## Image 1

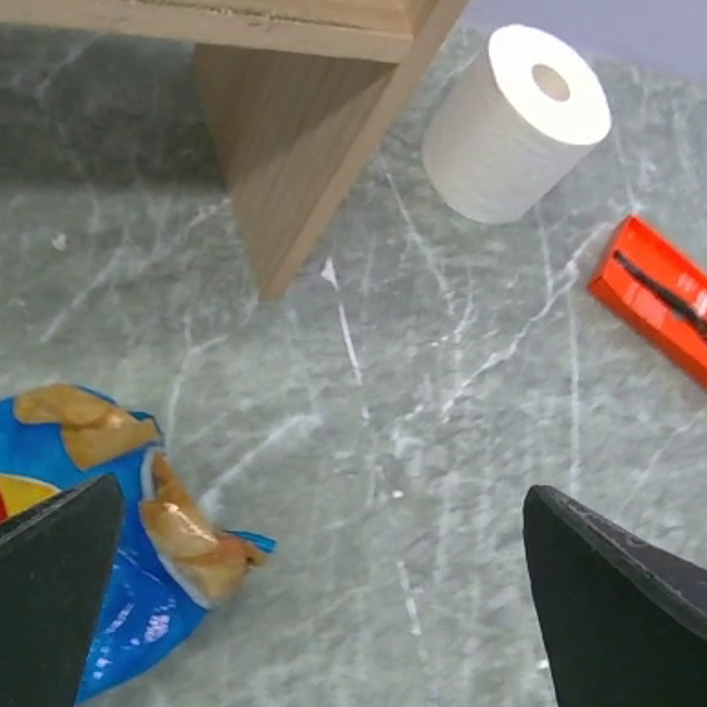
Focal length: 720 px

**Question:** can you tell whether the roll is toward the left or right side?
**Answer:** right

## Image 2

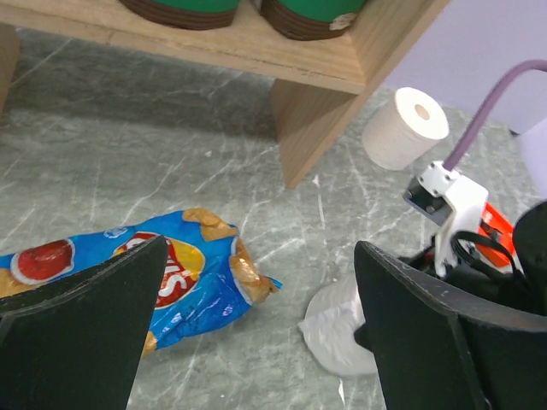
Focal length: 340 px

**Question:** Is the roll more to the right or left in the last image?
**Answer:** right

